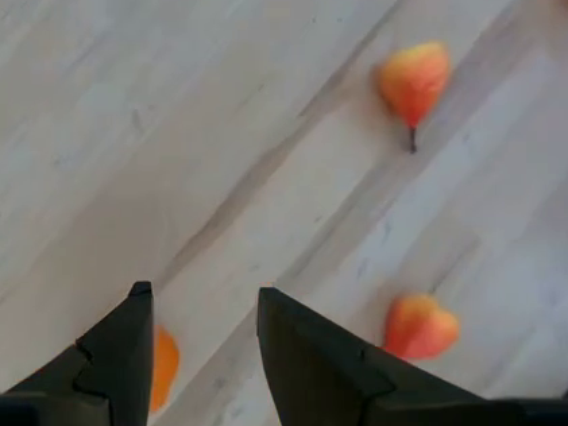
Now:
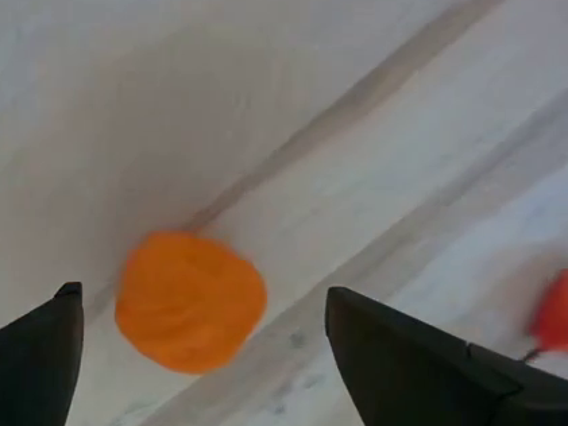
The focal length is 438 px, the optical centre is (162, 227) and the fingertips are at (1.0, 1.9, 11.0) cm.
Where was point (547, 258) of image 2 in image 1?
[385, 289]
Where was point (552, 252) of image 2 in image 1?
[388, 284]
